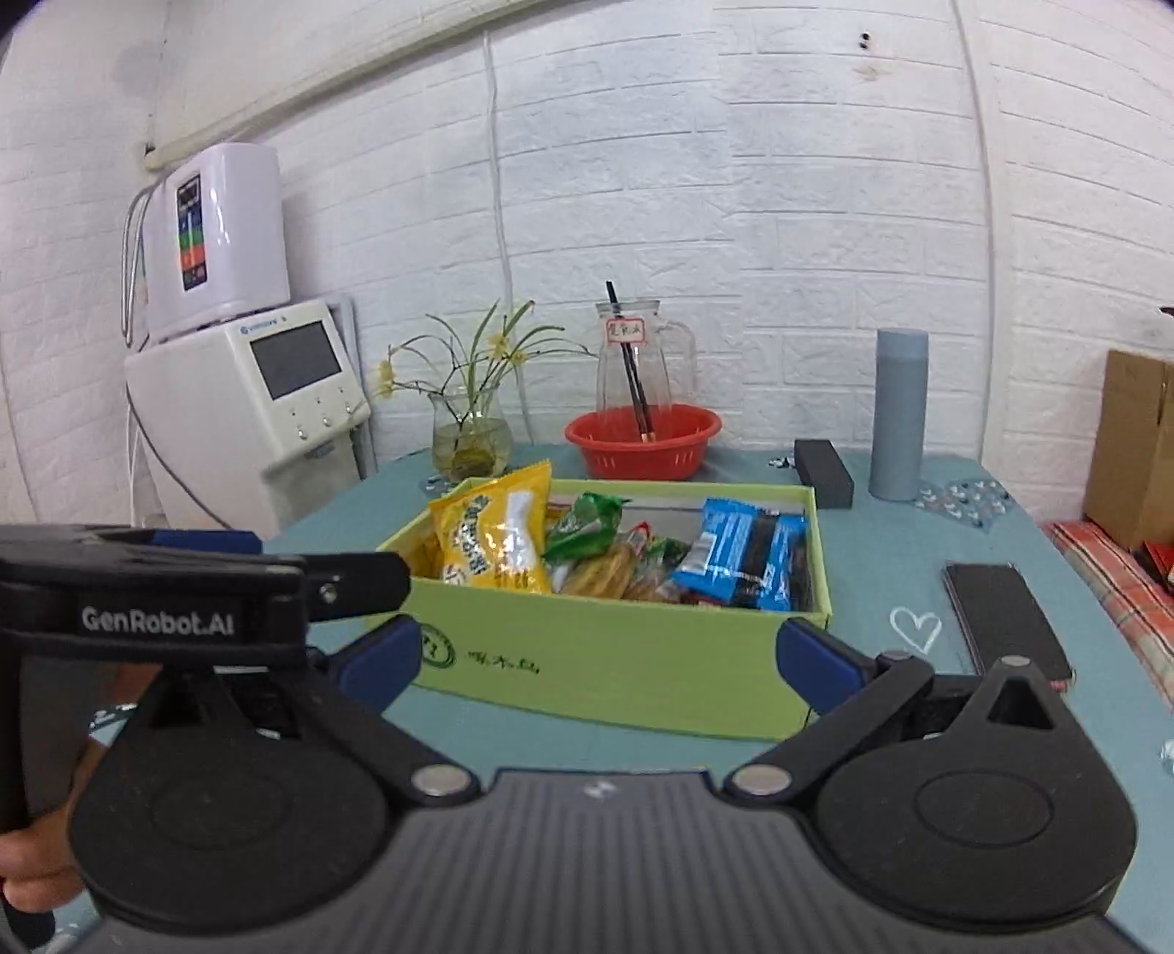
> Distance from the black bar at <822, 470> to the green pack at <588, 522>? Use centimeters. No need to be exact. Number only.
35
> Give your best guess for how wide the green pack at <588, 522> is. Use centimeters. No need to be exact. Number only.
4
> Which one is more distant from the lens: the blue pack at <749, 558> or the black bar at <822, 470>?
black bar
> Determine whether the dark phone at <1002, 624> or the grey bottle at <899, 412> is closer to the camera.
dark phone
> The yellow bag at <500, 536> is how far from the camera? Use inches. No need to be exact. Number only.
13
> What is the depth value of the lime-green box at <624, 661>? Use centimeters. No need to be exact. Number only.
29
